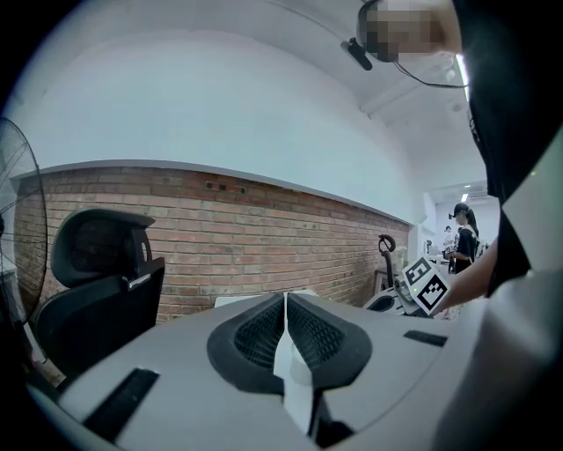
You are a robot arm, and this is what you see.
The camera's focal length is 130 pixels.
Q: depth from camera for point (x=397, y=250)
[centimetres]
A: 145.2 centimetres
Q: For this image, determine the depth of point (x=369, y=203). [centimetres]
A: 111.5 centimetres
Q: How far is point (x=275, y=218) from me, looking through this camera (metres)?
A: 0.845 metres
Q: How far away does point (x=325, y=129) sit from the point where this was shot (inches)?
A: 35.7 inches
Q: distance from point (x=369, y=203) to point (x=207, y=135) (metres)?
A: 1.356 metres
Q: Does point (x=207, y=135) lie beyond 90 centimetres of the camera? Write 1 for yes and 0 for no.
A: 0
